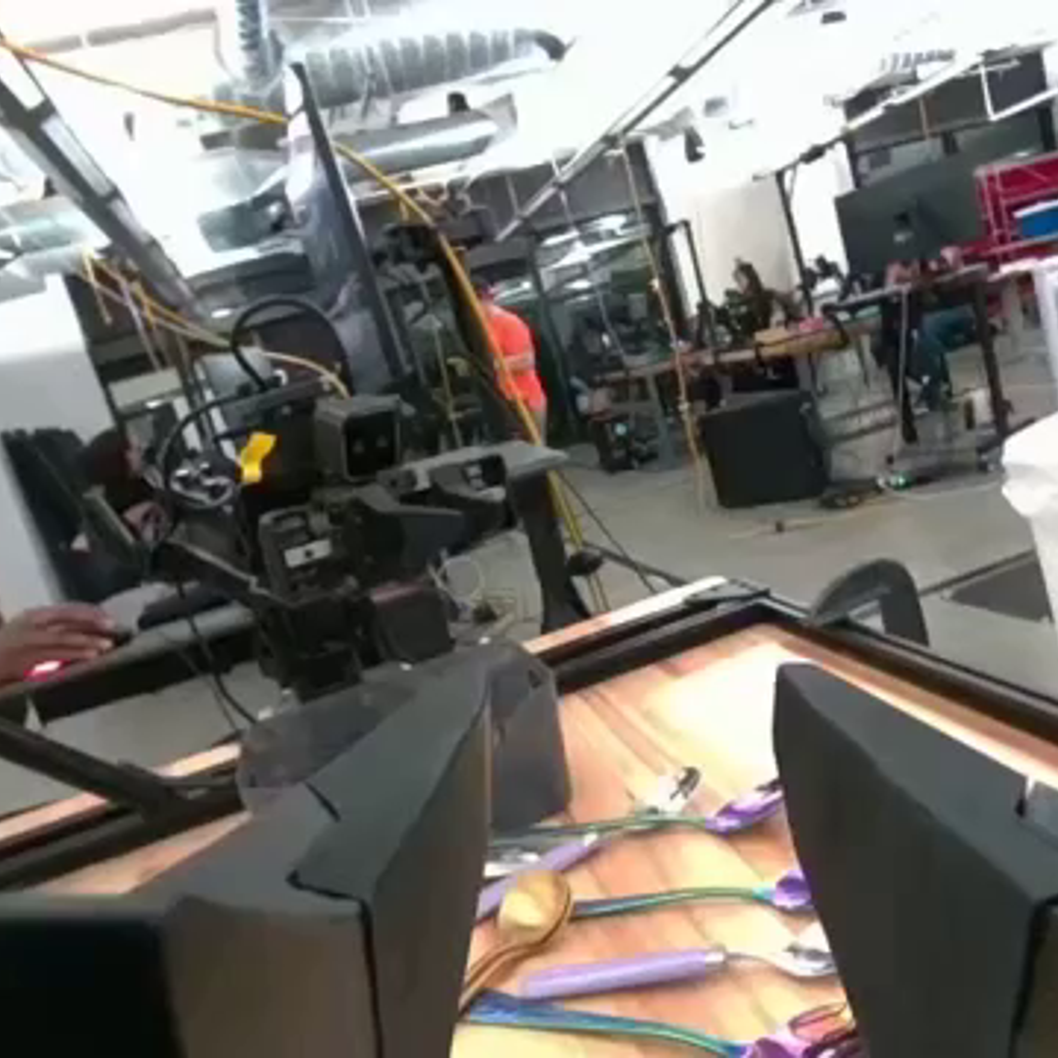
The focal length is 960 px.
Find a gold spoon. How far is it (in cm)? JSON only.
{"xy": [536, 912], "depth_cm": 48.2}
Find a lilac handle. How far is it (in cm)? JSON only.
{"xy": [612, 974], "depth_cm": 42.1}
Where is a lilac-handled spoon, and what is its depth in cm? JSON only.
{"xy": [803, 959], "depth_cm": 40.4}
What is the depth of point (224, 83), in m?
4.686
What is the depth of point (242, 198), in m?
5.648
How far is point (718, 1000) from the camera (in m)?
0.394
